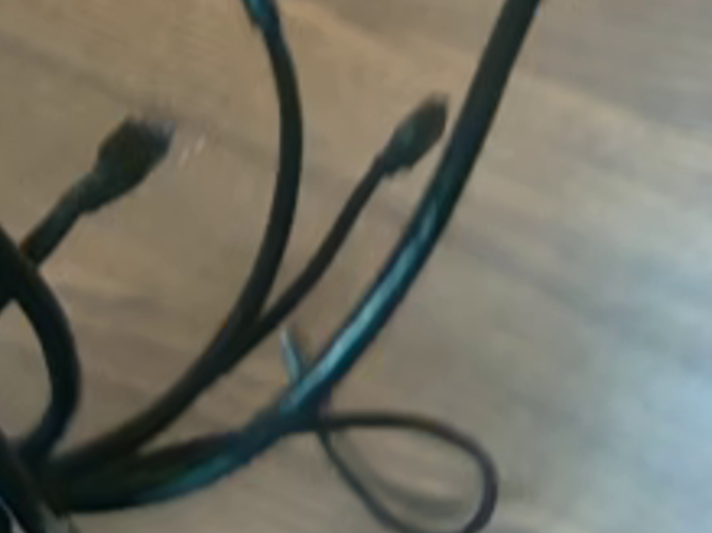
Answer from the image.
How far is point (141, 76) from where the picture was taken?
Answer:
About 53.9 cm
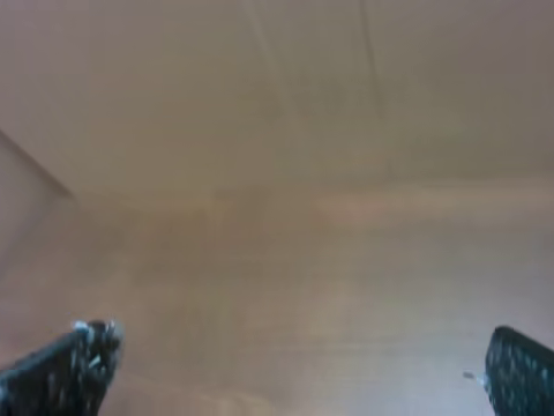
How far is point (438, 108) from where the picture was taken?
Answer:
About 50.6 cm
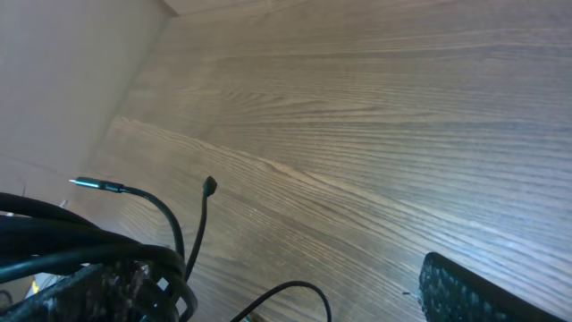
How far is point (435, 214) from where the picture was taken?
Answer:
About 32.1 cm
